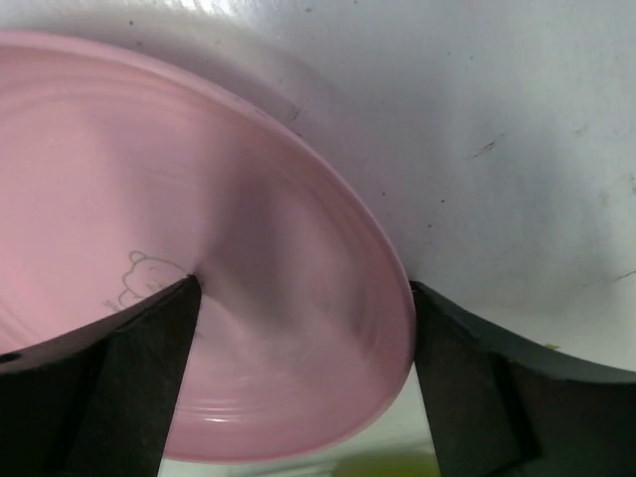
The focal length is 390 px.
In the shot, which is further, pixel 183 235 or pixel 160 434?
pixel 183 235

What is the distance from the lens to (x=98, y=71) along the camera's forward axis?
97 mm

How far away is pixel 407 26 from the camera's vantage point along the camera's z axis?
0.315ft

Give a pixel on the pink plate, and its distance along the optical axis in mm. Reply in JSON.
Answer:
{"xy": [149, 198], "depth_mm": 128}

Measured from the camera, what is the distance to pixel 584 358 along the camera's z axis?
0.527 ft

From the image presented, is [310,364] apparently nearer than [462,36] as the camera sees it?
No

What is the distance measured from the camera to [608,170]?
0.369ft

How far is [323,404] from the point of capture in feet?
0.579

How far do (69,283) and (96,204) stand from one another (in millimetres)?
47

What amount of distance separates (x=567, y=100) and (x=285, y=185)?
0.264ft

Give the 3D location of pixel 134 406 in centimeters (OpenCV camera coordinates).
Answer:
(-4.6, 4.2, 9.8)

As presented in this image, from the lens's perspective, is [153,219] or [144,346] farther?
[153,219]

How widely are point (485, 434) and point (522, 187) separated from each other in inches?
2.93

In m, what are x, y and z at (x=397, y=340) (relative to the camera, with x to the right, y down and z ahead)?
(0.029, 0.035, 0.138)

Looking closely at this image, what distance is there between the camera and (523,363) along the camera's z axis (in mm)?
71

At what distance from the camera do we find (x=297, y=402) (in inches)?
7.23

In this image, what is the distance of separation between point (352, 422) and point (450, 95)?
133 millimetres

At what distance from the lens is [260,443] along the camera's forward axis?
0.635 feet
